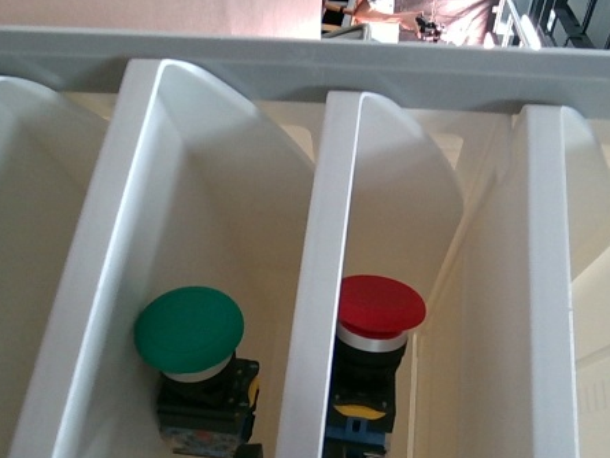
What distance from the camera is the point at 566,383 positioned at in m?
0.137

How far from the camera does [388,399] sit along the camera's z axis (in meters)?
0.204

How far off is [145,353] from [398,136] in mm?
117

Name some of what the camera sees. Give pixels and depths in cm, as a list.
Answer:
- red button (377, 317): 19.6 cm

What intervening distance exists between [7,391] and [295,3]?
87.1 cm

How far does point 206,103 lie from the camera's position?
0.639 ft

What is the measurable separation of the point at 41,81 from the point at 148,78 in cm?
5.5

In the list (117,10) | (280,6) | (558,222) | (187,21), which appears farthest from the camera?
(280,6)

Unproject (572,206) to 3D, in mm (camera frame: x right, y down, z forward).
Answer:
(112, -9, 219)

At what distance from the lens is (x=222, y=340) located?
7.39 inches

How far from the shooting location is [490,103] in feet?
0.610

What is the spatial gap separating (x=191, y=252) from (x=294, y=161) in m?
0.057

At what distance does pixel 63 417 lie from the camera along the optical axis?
138mm

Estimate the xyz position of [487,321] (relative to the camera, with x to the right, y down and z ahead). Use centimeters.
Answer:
(6.6, 3.4, 18.8)

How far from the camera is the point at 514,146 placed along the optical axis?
0.184m

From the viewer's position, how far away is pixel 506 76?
17.6 cm

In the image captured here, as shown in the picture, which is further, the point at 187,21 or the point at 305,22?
the point at 305,22

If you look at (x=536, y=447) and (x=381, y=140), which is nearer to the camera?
(x=536, y=447)
